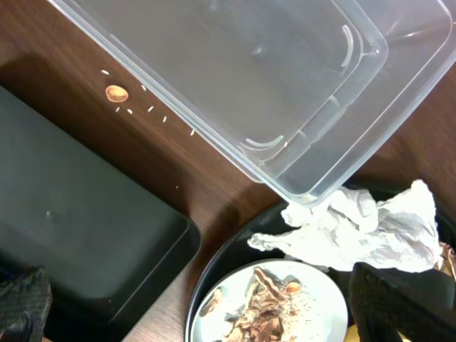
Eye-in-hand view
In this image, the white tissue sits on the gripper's right.
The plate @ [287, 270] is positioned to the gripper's right.
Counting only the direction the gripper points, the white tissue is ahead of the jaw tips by 18.9 cm.
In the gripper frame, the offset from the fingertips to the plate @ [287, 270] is 9.7 cm to the right, 18.4 cm down and 19.5 cm forward.
